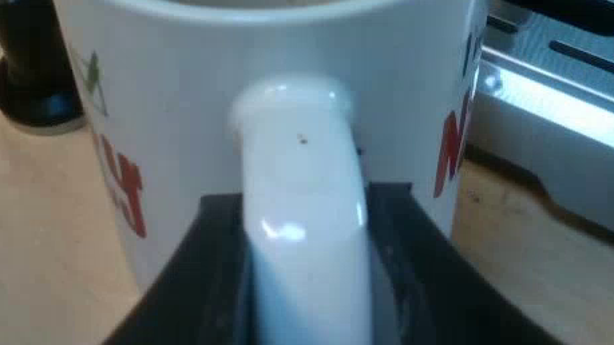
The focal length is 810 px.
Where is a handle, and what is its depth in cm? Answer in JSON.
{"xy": [302, 185], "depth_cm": 10.3}
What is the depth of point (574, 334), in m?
0.287
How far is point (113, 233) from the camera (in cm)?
31.7
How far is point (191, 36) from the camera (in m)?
0.118
